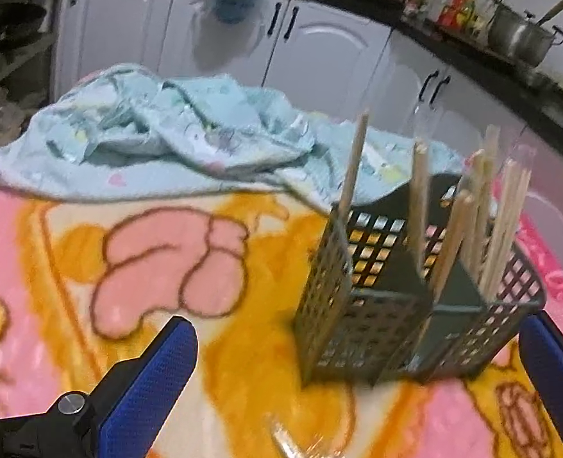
Depth to the surface at (347, 43), please. Report lengths in millimeters.

Around 1348 millimeters.

Depth of the surface at (17, 131) from the viewer (millimeters)?

Around 966 millimeters.

Identify whichever of the surface at (562, 390) and the surface at (94, 127) lies farther from the camera.

The surface at (94, 127).

